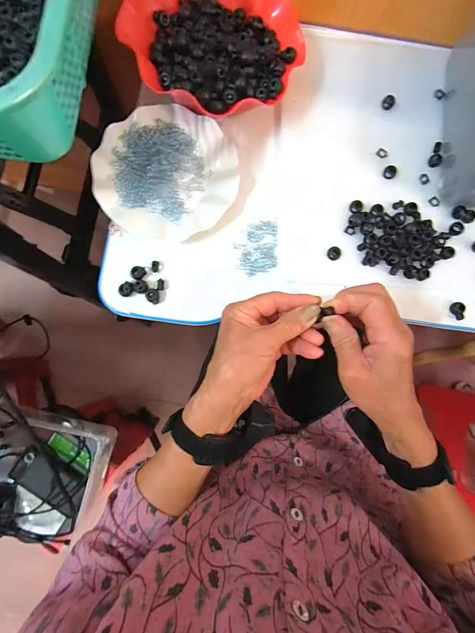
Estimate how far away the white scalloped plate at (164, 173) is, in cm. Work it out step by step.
Opposite edges: (91, 173), (239, 173)
True size ≈ 19.5 cm
Size in the image = 239 - 91 = 148 px
Focal length ≈ 300 px
Distance = focal length × true size / size in the image = 300 × 19.5 / 148 = 39.5 cm
